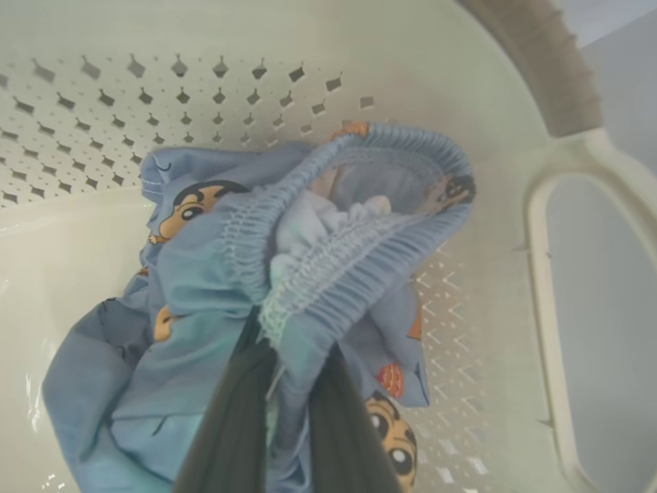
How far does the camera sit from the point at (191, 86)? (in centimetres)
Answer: The point at (191, 86) sits about 10.0 centimetres away.
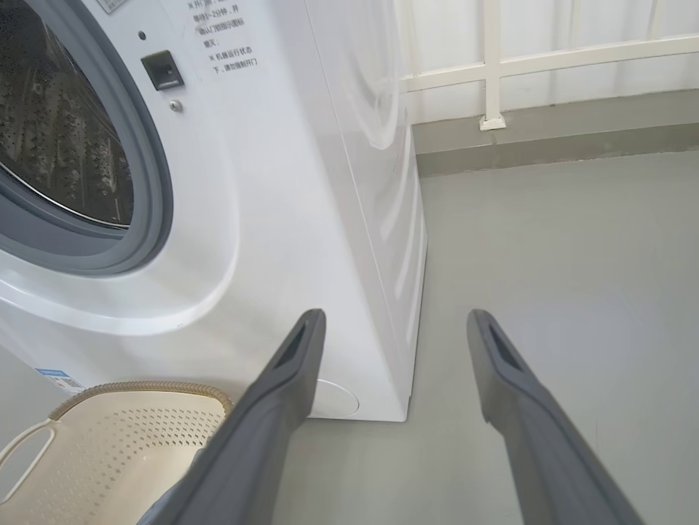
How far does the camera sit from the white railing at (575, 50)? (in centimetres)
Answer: The white railing at (575, 50) sits about 78.9 centimetres away.
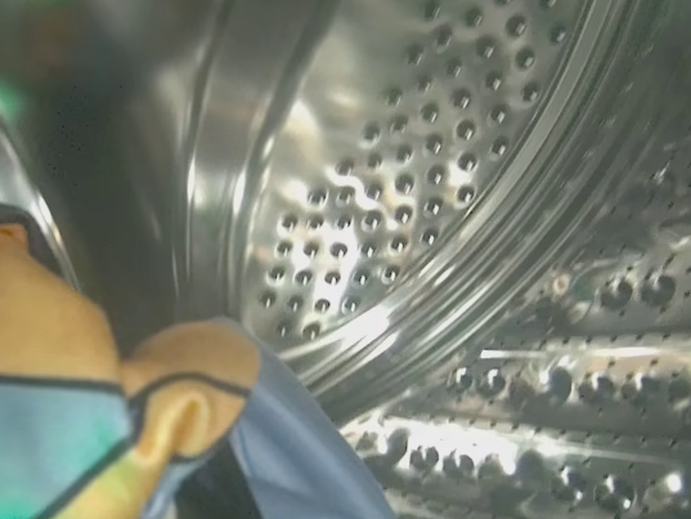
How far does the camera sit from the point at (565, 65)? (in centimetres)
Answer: The point at (565, 65) sits about 30.5 centimetres away.
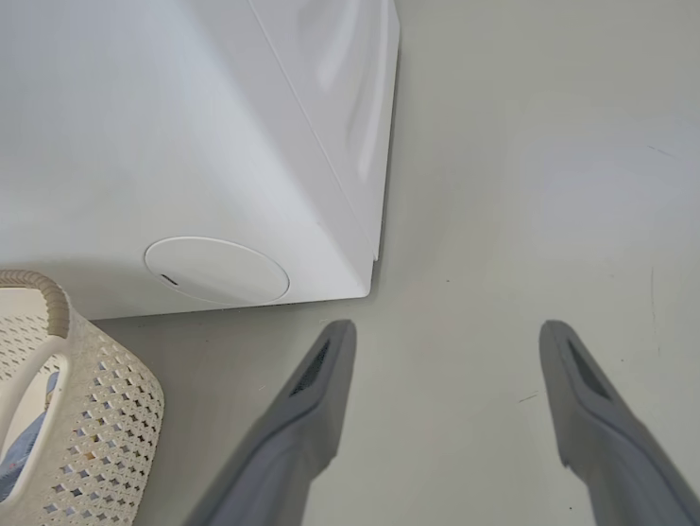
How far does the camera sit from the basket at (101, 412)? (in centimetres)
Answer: The basket at (101, 412) sits about 35.6 centimetres away.
